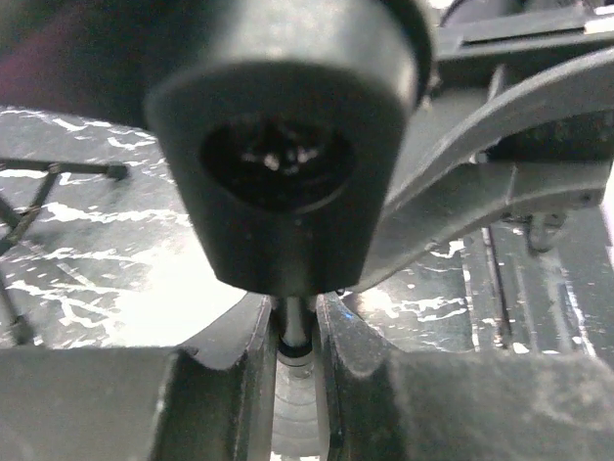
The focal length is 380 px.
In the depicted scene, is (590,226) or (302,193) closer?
(302,193)

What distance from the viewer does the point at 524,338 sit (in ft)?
1.093

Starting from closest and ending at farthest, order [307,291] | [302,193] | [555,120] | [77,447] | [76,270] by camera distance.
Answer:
[77,447]
[302,193]
[307,291]
[555,120]
[76,270]

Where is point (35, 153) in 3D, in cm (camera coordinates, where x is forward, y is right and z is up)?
(34.4, -25.0, 7.1)

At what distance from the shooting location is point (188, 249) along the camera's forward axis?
323mm

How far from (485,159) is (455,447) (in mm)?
176

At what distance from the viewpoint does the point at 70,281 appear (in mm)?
297

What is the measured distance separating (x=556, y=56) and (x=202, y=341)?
0.127 metres

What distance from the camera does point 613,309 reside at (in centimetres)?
35.3

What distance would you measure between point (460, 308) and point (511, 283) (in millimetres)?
63

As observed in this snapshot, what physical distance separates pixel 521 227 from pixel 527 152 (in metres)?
0.246

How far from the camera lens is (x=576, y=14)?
11.7 centimetres

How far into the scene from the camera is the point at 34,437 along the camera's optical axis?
2.9 centimetres

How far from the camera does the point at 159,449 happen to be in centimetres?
3.5

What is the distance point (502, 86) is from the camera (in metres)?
0.125

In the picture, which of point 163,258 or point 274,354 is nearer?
point 274,354

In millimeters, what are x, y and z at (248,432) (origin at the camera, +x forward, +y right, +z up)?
(67, -10, -36)

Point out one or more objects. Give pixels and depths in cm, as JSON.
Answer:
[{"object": "black clip holder", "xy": [287, 144], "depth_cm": 5.4}]
